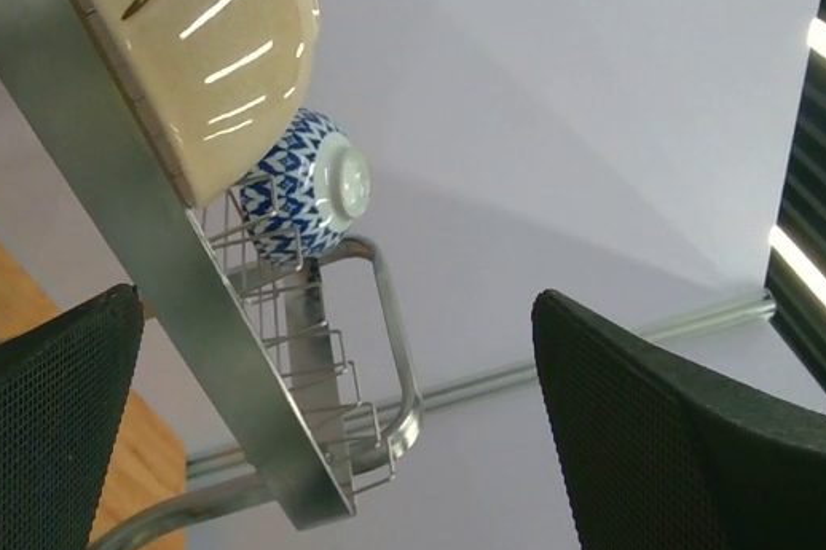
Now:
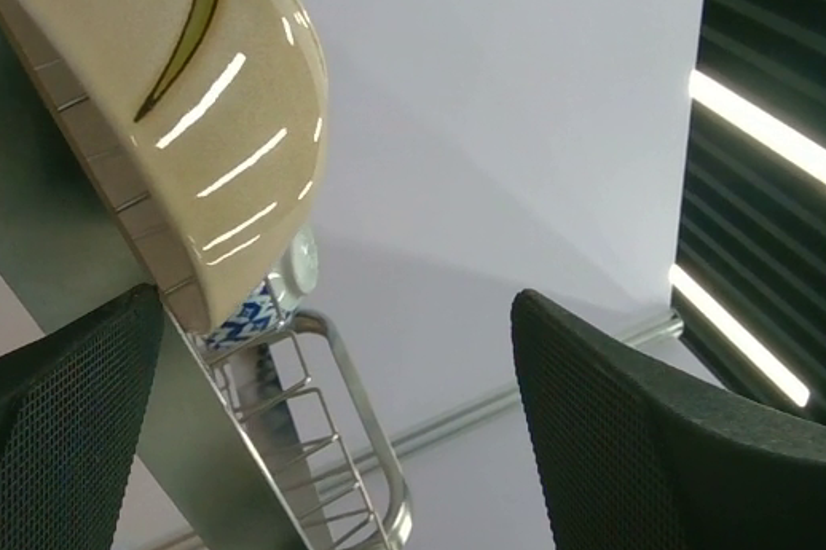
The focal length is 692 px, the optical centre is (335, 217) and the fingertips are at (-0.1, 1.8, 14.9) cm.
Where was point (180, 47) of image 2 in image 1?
out of view
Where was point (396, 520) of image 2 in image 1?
[402, 425]
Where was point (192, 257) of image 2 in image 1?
[172, 134]
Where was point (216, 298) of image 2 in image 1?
[194, 174]
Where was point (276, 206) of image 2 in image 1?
[264, 100]
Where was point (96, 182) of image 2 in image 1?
[113, 73]
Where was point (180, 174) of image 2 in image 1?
[160, 62]
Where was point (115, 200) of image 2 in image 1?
[128, 88]
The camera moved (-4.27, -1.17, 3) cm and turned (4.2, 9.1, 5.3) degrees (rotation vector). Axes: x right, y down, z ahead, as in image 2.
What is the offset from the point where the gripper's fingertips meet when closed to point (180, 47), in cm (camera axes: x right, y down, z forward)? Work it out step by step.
Same point in image 1: out of view, so can't triangulate
Depth ~ 13.2 cm
Right of the camera = (x - centre x) * depth / focal length = (180 - 335) * 13.2 / 692 = -3.0 cm
Down from the camera = (y - centre y) * depth / focal length = (47 - 217) * 13.2 / 692 = -3.2 cm
From the fingertips = (right, down, depth) - fingertips = (-3.0, -3.2, 13.2) - (-0.1, 1.8, 14.9) = (-2.9, -5.0, -1.7) cm
Is that point where the fingertips would close? no
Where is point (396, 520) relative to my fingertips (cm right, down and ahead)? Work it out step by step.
Same point in image 1: (402, 425)
Lens distortion: small
Corrected for the turn = (402, 425) rotated by (-4.2, -9.1, -5.3) degrees = (314, 478)
Parallax in x = 314 - 396 = -82 px
Pixels from centre = 314 - 335 = -21 px
Depth = (focal length * move right - pixels from centre * move ahead) / parallax = (692 * (-4.27) - (-21) * 3) / (-82) = (-2954.84 - (-63)) / (-82) = -2891.84 / (-82) = 35.3 cm
Right of the camera = (x - centre x) * depth / focal length = (396 - 335) * 35.3 / 692 = 3.1 cm
Down from the camera = (y - centre y) * depth / focal length = (520 - 217) * 35.3 / 692 = 15.5 cm
From the fingertips = (right, down, depth) - fingertips = (3.1, 15.5, 35.3) - (-0.1, 1.8, 14.9) = (3.2, 13.7, 20.4) cm
Is that point where the fingertips would close? no
